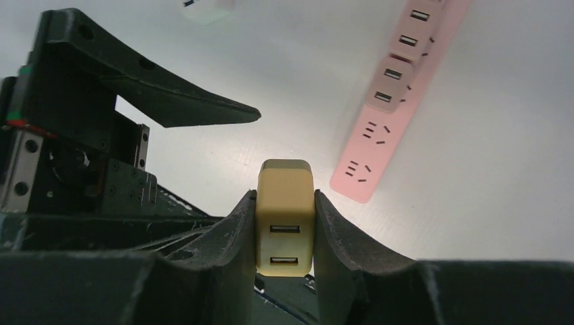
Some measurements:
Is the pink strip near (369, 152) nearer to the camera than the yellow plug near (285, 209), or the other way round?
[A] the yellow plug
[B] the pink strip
[A] the yellow plug
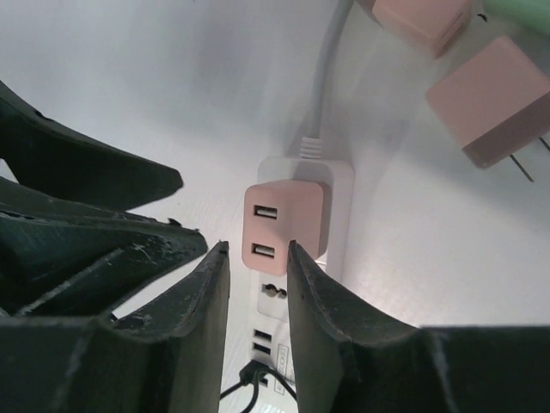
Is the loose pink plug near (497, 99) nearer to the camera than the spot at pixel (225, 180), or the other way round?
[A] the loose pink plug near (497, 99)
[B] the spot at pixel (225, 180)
[A] the loose pink plug near (497, 99)
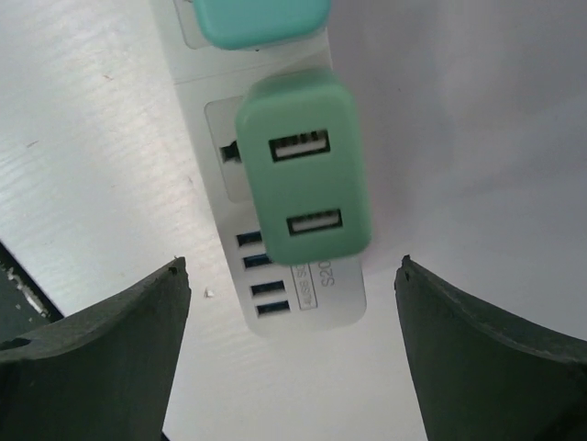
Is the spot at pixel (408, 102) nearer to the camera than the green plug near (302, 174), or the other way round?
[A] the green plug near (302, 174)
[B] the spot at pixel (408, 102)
[A] the green plug near (302, 174)
